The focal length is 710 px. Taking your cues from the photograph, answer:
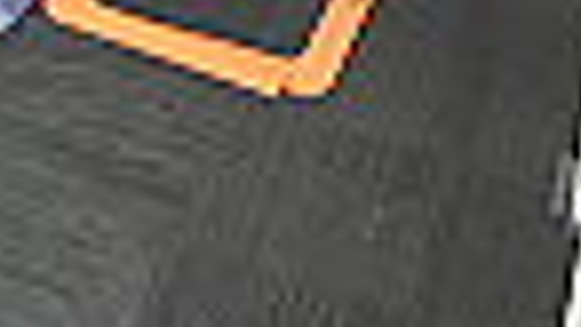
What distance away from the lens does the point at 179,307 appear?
987 millimetres

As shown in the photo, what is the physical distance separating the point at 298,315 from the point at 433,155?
316mm

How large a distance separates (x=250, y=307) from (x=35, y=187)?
0.353 m

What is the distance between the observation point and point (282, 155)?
1087 millimetres

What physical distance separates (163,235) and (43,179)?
7.64 inches

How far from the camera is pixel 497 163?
1.075 m

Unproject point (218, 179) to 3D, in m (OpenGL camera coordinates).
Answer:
(-0.100, -0.022, -1.070)

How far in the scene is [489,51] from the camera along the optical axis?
3.852 ft

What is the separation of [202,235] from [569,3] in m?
0.757

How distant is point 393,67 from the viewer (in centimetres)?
115.8

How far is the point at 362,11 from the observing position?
47.48 inches

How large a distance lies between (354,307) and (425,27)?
50.1 centimetres

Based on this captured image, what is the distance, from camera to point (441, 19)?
1206mm

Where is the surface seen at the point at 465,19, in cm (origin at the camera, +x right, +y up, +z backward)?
(30.6, 25.0, -120.6)

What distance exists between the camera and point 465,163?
107.6cm

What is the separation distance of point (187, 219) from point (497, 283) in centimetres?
44.7

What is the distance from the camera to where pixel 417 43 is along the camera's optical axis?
3.876 ft

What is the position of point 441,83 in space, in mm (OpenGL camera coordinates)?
(249, 131, -1145)
